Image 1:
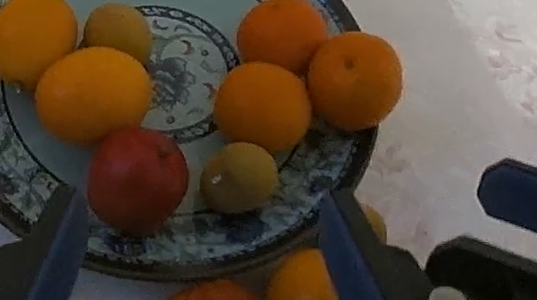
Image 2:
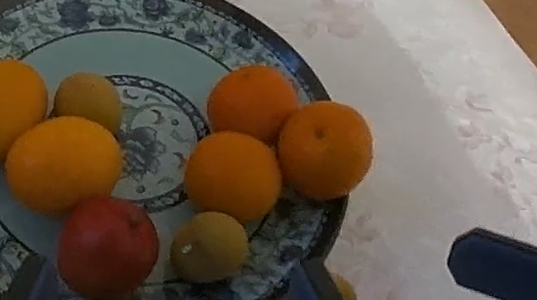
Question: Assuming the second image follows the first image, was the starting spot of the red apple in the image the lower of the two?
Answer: No.

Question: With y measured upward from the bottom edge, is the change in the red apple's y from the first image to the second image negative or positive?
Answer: Negative.

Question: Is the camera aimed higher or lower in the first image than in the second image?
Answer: Lower.

